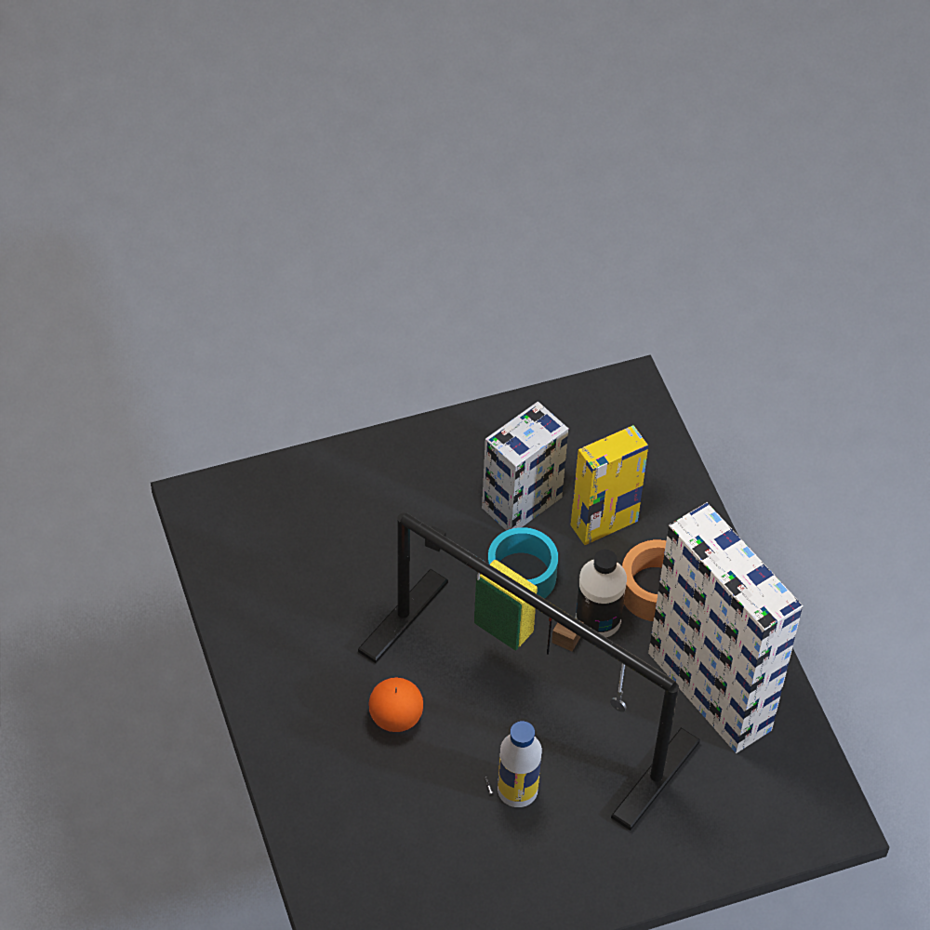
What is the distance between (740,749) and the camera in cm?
316.4

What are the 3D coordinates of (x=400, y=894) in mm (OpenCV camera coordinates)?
(-80, 534, 3038)

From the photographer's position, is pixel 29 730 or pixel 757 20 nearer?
pixel 29 730

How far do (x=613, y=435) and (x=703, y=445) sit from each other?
1130mm

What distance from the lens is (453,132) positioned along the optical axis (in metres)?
4.779

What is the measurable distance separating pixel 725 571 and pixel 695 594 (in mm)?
84

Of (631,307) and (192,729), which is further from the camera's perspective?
(631,307)

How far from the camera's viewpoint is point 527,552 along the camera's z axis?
10.957ft

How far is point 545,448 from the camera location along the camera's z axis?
3256 millimetres

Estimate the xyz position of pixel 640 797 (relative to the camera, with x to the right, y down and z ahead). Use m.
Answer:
(0.224, 0.424, 3.112)

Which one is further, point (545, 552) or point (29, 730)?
point (29, 730)

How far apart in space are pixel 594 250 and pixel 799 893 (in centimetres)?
135.5

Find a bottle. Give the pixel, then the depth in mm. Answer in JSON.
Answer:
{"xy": [602, 593], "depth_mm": 3180}

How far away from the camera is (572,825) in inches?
122.03

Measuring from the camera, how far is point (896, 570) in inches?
165.29

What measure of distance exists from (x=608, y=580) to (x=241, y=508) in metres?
0.543

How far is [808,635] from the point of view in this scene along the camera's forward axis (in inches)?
162.08

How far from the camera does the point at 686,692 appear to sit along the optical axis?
10.516ft
